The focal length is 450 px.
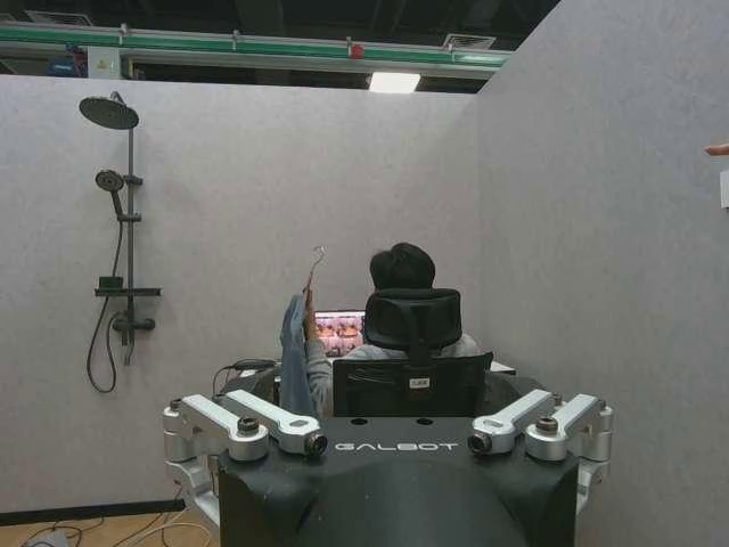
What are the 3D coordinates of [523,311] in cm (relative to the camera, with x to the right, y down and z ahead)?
(74.8, 16.0, 203.2)

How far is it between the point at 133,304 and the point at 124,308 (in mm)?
78

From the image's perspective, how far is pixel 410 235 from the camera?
2.381 meters

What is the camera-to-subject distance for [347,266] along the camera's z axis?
7.869ft

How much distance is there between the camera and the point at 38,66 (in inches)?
178.15

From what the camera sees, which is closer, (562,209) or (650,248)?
(650,248)

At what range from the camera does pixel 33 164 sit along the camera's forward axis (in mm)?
2193

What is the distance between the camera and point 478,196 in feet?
8.211

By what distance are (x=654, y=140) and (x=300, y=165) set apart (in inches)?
63.80

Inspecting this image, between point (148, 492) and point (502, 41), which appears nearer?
point (148, 492)

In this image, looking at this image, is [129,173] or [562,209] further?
[129,173]

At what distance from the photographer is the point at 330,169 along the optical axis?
239.6 centimetres

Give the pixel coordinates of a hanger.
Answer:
(310, 277)

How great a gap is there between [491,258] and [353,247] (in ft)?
2.410

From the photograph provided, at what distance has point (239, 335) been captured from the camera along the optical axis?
91.10 inches

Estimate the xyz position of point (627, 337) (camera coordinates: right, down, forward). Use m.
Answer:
(0.835, 0.191, 1.383)

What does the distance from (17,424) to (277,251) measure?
4.974 ft

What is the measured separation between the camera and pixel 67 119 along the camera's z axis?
7.279 ft
